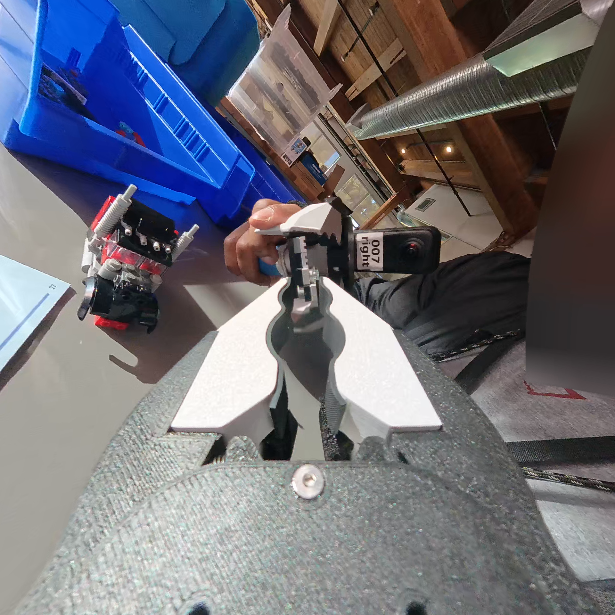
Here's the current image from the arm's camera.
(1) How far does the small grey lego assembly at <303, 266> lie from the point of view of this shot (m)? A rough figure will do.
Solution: About 0.13 m
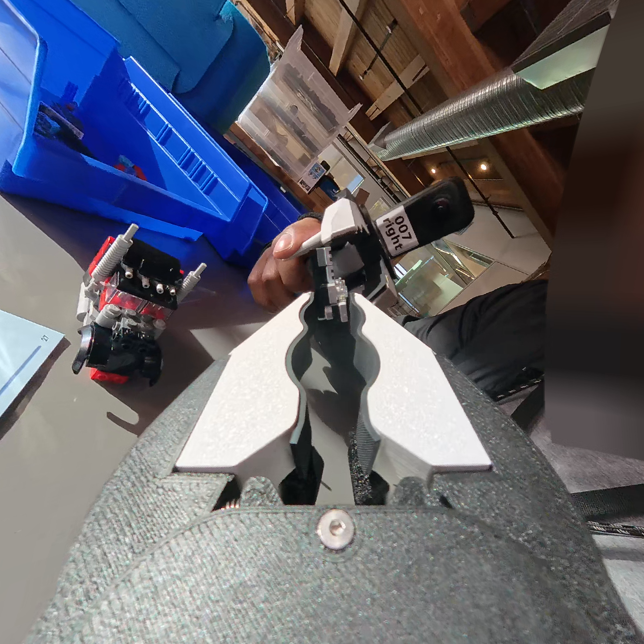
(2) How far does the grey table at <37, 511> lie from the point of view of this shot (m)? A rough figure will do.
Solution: About 0.11 m
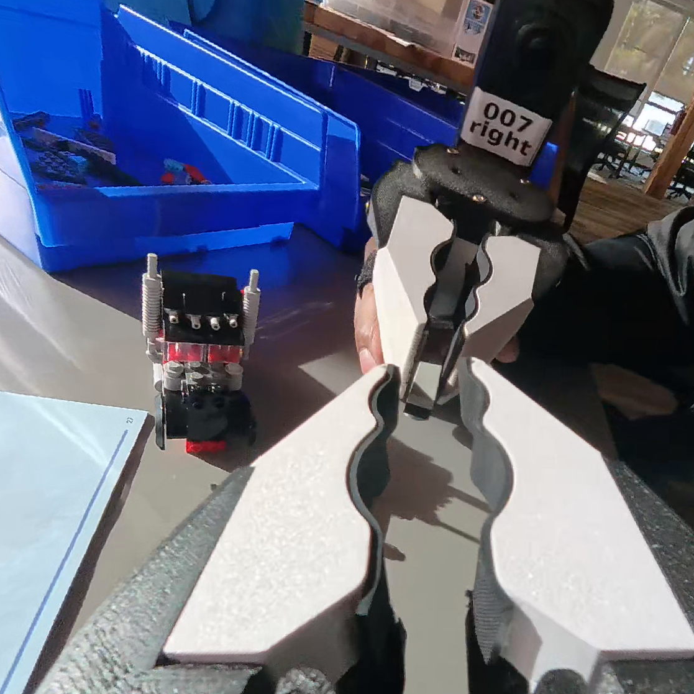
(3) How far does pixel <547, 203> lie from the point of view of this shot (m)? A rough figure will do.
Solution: About 0.25 m
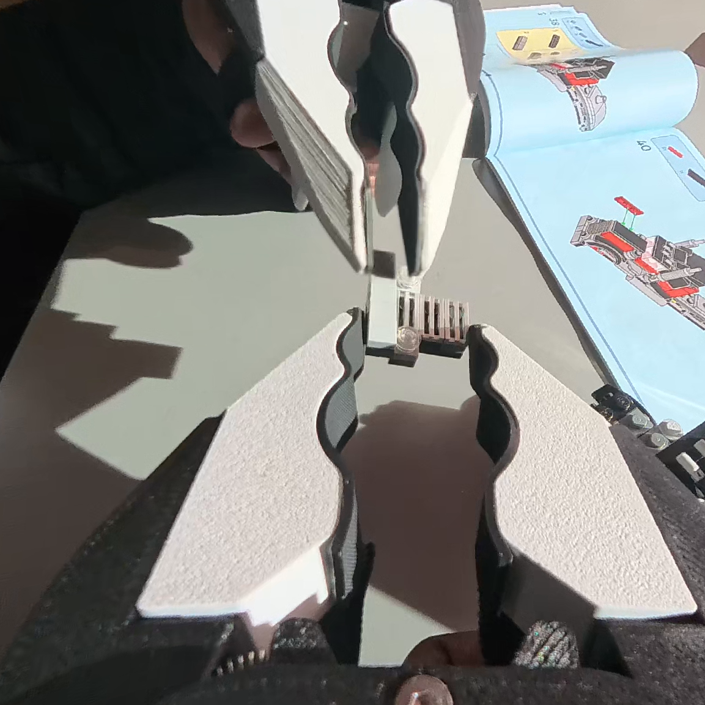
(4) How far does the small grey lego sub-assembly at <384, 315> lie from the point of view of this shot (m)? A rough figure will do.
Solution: About 0.14 m
